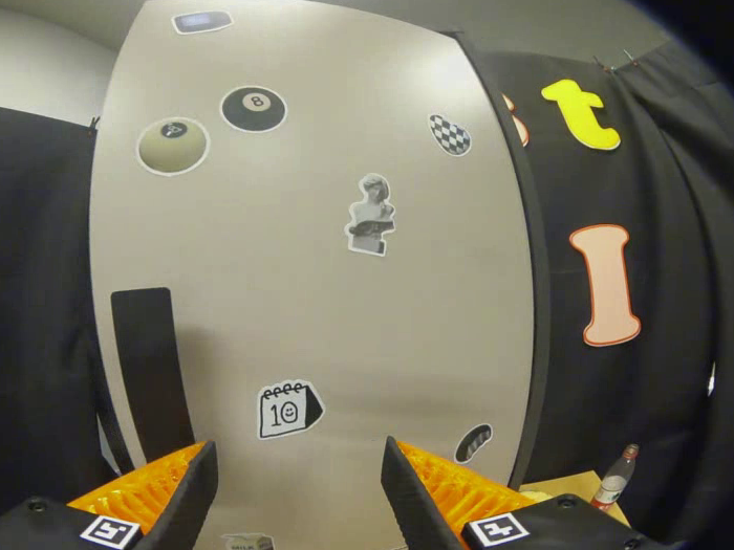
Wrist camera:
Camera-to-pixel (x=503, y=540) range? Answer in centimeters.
about 5.6 centimetres
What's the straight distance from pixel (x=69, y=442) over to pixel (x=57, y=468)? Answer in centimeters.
about 10.6 centimetres
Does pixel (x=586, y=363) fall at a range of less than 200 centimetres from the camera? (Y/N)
Y
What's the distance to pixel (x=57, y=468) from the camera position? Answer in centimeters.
about 47.2 centimetres
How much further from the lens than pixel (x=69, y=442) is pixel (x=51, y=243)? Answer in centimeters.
about 10.4 centimetres
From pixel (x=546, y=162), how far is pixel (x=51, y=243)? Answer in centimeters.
about 131.4 centimetres
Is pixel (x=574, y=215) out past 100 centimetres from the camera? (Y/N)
N
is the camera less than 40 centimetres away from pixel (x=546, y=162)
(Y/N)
N
